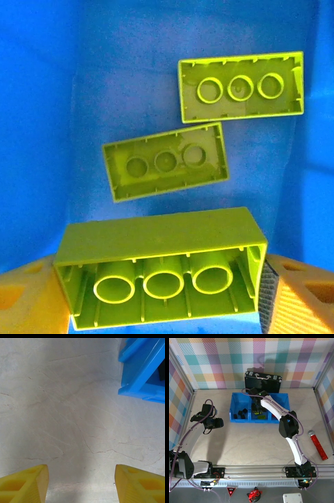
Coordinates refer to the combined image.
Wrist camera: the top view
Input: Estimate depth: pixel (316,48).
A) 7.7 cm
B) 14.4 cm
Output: B) 14.4 cm
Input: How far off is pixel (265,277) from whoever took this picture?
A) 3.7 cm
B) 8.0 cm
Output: B) 8.0 cm
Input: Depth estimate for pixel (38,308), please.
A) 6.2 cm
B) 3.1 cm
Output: A) 6.2 cm
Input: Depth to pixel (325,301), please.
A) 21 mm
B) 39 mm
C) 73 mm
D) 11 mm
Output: C) 73 mm
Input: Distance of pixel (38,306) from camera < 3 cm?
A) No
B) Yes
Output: A) No
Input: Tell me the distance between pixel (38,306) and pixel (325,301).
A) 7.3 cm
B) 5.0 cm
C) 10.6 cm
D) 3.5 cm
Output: A) 7.3 cm
